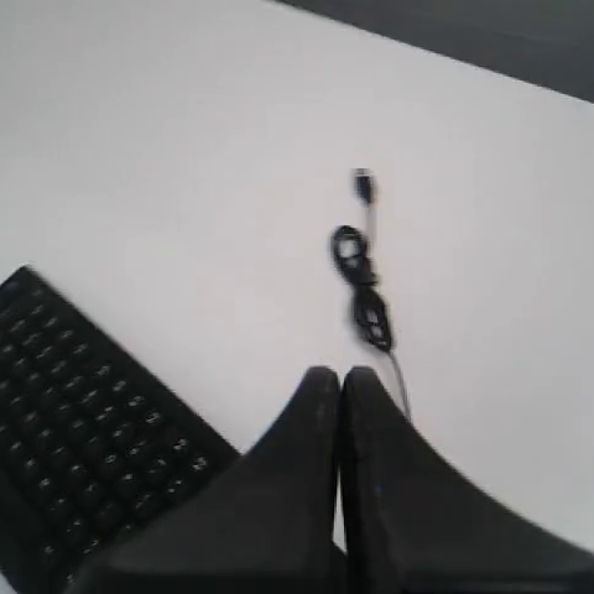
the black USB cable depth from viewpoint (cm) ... 49.8
